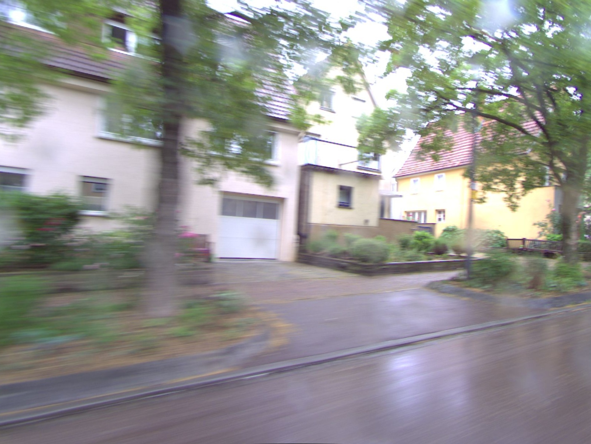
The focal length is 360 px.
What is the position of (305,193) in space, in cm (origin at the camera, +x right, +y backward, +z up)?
(39, -1413, 107)

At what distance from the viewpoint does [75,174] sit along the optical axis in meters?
10.4

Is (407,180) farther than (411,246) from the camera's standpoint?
Yes

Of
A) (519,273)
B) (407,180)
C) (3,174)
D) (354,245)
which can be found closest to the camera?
(519,273)

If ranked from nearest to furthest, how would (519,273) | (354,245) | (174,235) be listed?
(174,235) → (519,273) → (354,245)

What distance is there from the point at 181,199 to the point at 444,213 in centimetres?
2468

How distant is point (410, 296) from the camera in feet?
24.4

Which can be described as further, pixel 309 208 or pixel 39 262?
pixel 309 208

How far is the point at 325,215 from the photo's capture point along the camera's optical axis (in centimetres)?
1458

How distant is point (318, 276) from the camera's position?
948cm

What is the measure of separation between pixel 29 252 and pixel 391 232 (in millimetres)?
13148

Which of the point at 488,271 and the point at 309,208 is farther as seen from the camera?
the point at 309,208

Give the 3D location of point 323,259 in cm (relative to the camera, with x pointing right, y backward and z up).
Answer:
(93, -1210, -119)

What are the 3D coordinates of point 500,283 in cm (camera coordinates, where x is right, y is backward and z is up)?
(436, -767, -127)

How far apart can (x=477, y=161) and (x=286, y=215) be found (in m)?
6.69

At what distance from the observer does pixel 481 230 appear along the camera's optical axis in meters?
21.1

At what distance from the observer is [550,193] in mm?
20253

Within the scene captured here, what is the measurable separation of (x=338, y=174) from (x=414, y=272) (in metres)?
5.50

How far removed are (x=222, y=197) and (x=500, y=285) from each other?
8931 mm

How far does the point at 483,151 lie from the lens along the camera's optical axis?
12325 mm

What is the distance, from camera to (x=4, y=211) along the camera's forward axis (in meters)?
7.32

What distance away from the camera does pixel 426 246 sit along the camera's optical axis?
49.4ft

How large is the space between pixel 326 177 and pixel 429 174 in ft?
52.7
